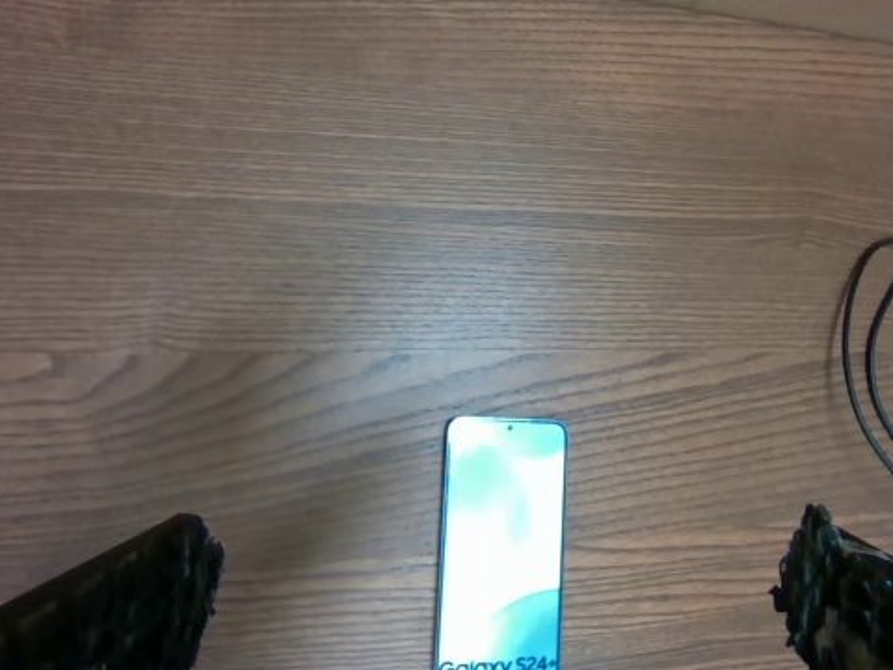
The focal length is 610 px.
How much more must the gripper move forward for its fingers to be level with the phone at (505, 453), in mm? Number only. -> 227
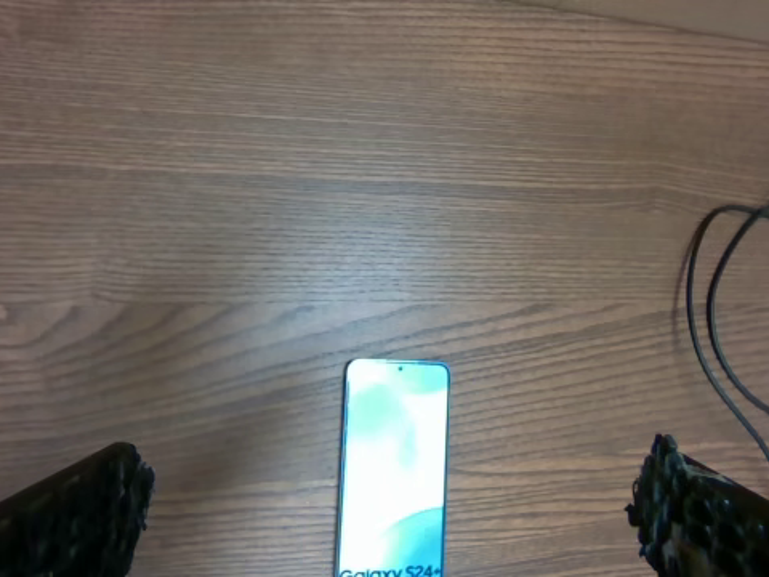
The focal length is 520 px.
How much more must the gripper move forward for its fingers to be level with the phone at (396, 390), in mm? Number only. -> 227
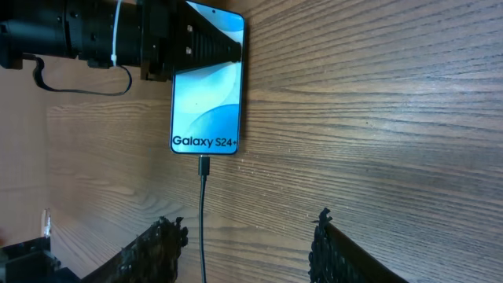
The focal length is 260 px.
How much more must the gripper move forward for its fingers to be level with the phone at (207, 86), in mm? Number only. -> 199
